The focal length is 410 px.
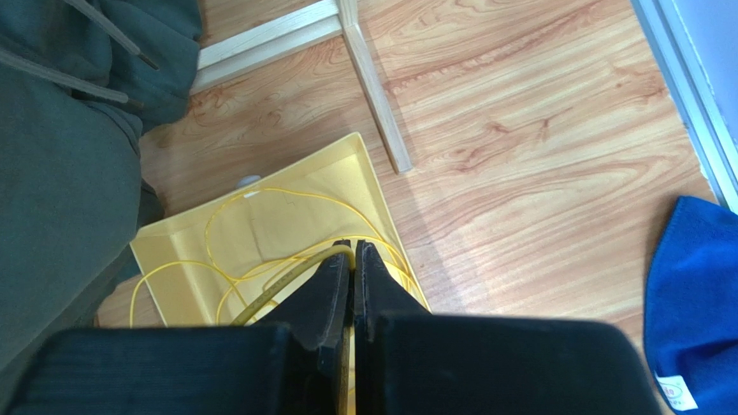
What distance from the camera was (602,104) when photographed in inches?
13.57

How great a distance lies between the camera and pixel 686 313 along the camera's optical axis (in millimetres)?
323

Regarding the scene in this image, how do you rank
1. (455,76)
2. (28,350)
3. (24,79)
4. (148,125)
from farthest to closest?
(455,76), (148,125), (28,350), (24,79)

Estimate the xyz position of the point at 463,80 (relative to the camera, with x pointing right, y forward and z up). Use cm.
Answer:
(7.9, 34.7, 10.7)

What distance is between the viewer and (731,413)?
0.31 metres

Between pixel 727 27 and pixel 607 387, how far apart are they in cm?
45.2

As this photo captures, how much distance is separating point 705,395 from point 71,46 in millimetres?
475

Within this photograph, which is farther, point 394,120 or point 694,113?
point 694,113

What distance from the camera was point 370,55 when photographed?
0.35 m

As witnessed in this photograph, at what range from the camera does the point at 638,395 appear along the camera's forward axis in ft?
0.10

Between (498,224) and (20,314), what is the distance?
12.38 inches

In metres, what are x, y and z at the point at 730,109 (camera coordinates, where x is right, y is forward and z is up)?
(0.309, 0.362, 0.084)

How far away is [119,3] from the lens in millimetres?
248

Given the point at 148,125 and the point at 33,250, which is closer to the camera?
the point at 33,250

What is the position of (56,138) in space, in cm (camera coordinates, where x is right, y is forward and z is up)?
(-15.0, 18.9, 3.3)

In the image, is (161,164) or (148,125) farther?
(161,164)

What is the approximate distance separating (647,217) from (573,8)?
18.3cm

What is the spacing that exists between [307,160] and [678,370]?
0.32 metres

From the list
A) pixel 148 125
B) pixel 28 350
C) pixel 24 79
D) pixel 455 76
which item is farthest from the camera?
pixel 455 76

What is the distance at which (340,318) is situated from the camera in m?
0.08

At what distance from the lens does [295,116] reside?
0.35 metres

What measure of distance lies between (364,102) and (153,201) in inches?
7.52

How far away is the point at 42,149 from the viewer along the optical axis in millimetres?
181
